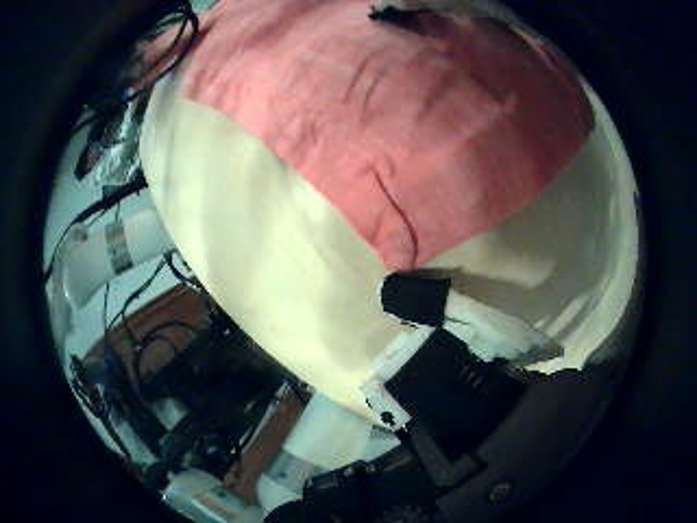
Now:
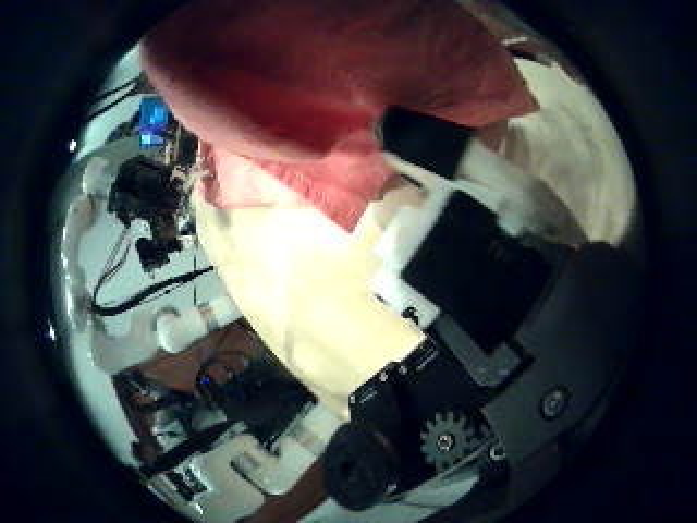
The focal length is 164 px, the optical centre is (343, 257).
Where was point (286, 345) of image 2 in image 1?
[230, 240]
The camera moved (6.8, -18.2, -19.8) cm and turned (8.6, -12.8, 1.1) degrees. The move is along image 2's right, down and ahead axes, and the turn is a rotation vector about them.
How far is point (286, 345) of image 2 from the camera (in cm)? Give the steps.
Match in image 1: (230, 240)
Lens distortion: too large to triangulate
Depth: about 31.3 cm
